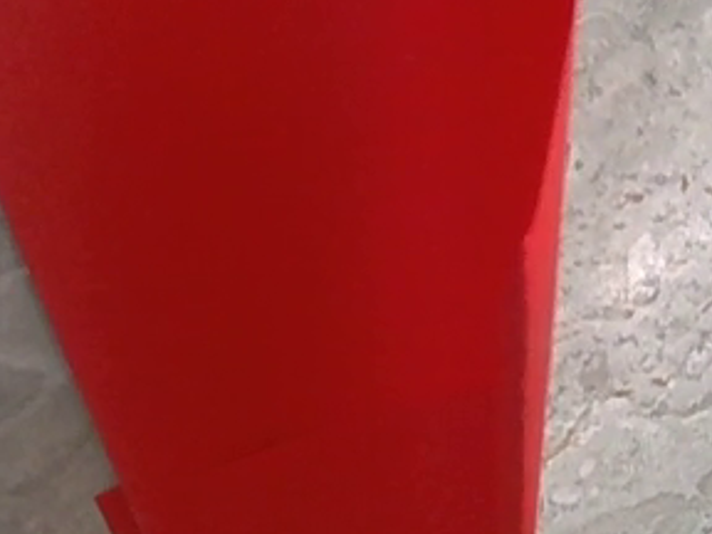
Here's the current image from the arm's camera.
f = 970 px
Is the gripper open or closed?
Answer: Can't tell, no gripper is clearly visible
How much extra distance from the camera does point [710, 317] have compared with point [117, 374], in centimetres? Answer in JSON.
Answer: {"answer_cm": 3.6}
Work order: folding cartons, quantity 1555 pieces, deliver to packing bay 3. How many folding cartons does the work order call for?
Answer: 1555 pieces
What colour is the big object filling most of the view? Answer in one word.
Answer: Red
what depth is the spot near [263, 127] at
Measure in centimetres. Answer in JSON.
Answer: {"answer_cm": 10.6}
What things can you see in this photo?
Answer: A large smooth object and a mottled stone-like surface
